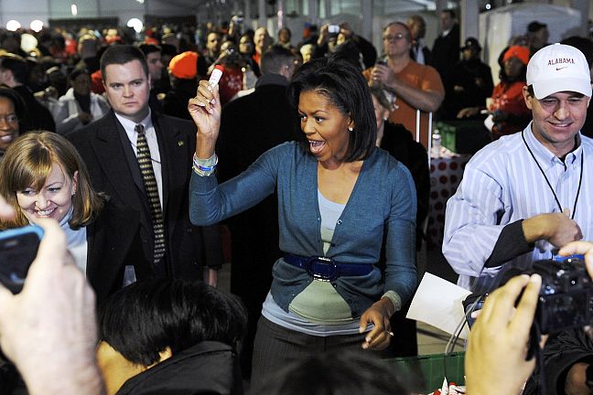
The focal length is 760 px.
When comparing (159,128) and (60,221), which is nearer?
(60,221)

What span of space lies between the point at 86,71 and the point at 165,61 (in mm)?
1322

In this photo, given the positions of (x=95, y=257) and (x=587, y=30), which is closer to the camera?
(x=95, y=257)

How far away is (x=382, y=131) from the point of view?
381 centimetres

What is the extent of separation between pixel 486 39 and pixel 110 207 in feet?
33.7

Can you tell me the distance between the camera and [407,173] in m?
2.43

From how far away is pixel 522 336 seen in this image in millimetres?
1075

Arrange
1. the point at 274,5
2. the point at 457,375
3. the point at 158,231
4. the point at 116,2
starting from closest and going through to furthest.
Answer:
the point at 457,375
the point at 158,231
the point at 274,5
the point at 116,2

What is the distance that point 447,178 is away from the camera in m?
5.63

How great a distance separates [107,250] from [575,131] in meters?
1.51

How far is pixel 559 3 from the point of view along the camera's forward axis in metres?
30.3

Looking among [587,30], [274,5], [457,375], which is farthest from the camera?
[274,5]

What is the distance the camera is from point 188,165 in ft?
11.1

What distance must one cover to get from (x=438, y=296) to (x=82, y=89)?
5156 mm

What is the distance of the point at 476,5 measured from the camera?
12165 millimetres

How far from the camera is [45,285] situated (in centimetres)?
93

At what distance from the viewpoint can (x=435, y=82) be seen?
504cm

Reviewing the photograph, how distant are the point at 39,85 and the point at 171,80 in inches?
86.6

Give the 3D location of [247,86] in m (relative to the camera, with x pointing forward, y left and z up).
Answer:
(6.89, 0.44, 1.01)

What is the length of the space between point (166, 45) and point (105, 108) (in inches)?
77.1

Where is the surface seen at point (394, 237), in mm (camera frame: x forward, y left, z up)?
(2369, -306, -124)

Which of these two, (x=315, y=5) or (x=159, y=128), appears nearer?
(x=159, y=128)

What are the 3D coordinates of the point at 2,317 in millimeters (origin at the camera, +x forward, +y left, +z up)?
(934, 364, -149)
